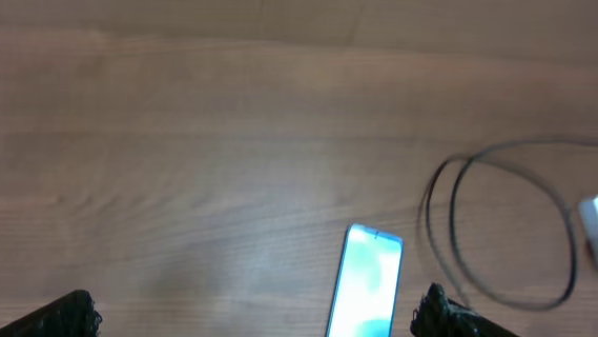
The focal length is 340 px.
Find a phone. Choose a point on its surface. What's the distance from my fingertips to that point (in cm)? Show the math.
Where the fingertips would meet: pixel (259, 311), depth ≈ 9.5 cm
Phone: pixel (368, 280), depth ≈ 42.5 cm
Ahead = object depth - fingertip depth = 42.5 - 9.5 = 33.0 cm
Right of the fingertips ≈ 13.3 cm
Down from the fingertips ≈ 7.9 cm
Distance = sqrt(ahead^2 + right^2 + down^2) = sqrt(33.0^2 + 13.3^2 + 7.9^2) = 36.4 cm
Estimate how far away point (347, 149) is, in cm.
48.6
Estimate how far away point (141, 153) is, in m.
0.45
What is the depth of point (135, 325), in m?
0.39
